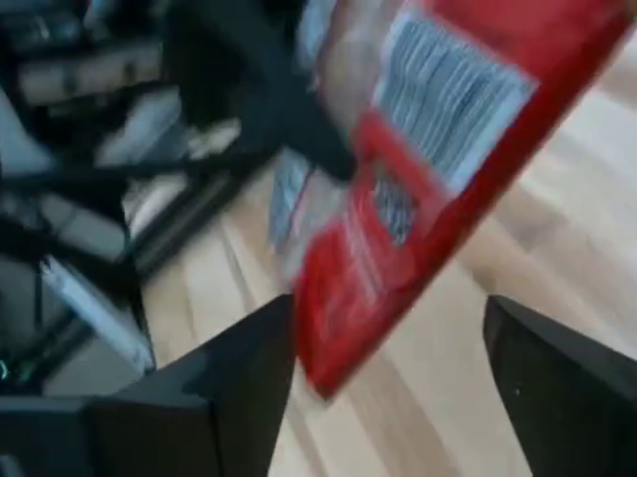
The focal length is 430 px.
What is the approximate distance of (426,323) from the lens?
12.88 inches

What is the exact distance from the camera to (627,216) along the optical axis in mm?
273

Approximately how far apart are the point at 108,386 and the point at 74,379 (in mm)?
77

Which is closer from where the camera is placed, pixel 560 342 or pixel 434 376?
pixel 560 342

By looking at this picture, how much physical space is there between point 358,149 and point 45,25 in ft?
0.408

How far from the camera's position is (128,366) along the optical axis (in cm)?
51.5

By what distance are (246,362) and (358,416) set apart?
28.7cm

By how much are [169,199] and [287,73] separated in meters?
0.486

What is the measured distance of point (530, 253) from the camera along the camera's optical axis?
0.301 m

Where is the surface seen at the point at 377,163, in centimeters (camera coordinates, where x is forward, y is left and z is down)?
(12.2, -1.7, -2.1)

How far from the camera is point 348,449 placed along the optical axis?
0.321 meters

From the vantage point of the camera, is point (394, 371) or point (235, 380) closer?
point (235, 380)

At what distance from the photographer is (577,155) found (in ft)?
1.023

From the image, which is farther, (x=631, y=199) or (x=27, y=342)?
(x=27, y=342)

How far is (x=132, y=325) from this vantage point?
1.777 ft

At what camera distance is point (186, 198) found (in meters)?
0.575

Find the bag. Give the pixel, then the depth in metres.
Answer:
(441, 146), 0.103 metres

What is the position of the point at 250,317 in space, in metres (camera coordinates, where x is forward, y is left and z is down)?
(0.091, 0.014, 0.017)
